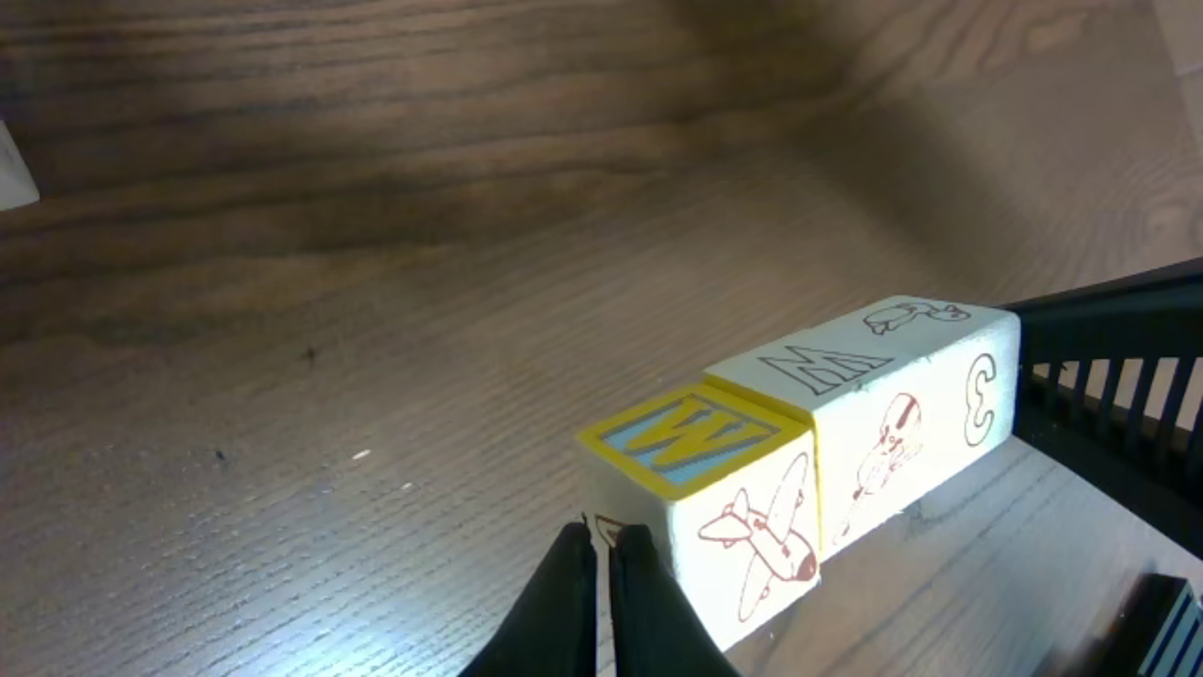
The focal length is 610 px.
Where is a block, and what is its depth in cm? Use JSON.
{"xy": [891, 377], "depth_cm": 10.5}
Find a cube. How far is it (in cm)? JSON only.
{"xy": [19, 190], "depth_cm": 15.4}
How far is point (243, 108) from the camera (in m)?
0.19
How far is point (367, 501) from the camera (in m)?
0.19
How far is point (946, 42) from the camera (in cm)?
39.4
